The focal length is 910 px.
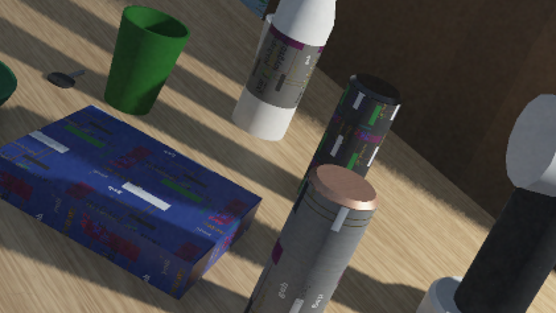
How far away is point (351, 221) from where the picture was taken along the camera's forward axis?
612 millimetres

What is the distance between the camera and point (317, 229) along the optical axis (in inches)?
24.24

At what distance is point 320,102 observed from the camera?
111.9 centimetres

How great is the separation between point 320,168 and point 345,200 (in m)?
0.036

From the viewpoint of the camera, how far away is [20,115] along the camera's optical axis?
81.3 cm

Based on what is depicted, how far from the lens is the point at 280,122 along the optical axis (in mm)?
959

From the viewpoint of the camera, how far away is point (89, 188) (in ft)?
2.267

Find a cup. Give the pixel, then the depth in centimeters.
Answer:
[143,58], 86.0 centimeters

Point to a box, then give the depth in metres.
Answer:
(123, 197), 0.698 metres

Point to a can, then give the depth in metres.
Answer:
(309, 256), 0.624 metres

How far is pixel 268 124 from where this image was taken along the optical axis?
95.5cm

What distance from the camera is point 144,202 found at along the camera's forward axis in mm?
703

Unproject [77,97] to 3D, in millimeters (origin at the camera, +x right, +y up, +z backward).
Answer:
(-190, 57, -884)

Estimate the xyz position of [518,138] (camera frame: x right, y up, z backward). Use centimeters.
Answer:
(18.8, 1.4, -70.2)
